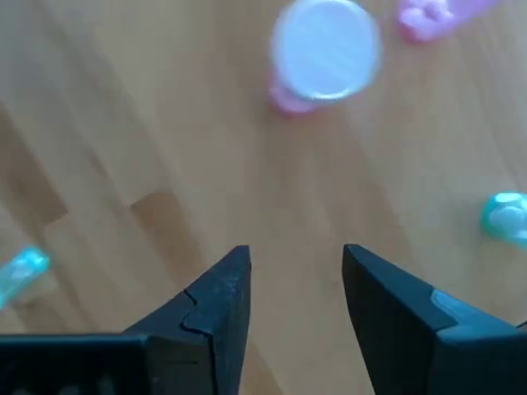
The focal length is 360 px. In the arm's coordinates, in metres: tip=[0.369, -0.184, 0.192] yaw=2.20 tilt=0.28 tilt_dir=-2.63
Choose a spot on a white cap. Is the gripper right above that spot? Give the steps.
White cap: pixel (325, 44)
Where the gripper would land: (288, 231)
Error right in the picture ≈ 0.003 m
Error up in the picture ≈ 0.058 m
Picture right, in the arm's axes = (cos(yaw), sin(yaw)) = (cos(2.20), sin(2.20)) = (-0.589, 0.808)
Picture up, in the arm's axes = (-sin(yaw), cos(yaw)) = (-0.808, -0.589)
Move = error right × picture right + error up × picture up = 0.003 × (-0.589, 0.808) + 0.058 × (-0.808, -0.589) = (-0.049, -0.032) m
Goal = tip + move = (0.369, -0.184) + (-0.049, -0.032) = (0.320, -0.216) m
Distance to move = √((-0.049)² + (-0.032)²) = 0.059 m
Lined up (within 0.02 m)? 0.059 ≥ 0.02, so no
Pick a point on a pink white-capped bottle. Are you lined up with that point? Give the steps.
Pink white-capped bottle: pixel (428, 17)
Where the gripper would land: (288, 231)
Error right in the picture ≈ 0.053 m
Error up in the picture ≈ 0.089 m
Picture right, in the arm's axes = (cos(yaw), sin(yaw)) = (cos(2.20), sin(2.20)) = (-0.589, 0.808)
Picture up, in the arm's axes = (-sin(yaw), cos(yaw)) = (-0.808, -0.589)
Move = error right × picture right + error up × picture up = 0.053 × (-0.589, 0.808) + 0.089 × (-0.808, -0.589) = (-0.103, -0.010) m
Goal = tip + move = (0.369, -0.184) + (-0.103, -0.010) = (0.266, -0.194) m
Distance to move = √((-0.103)² + (-0.010)²) = 0.103 m
Lined up (within 0.02 m)? 0.103 ≥ 0.02, so no
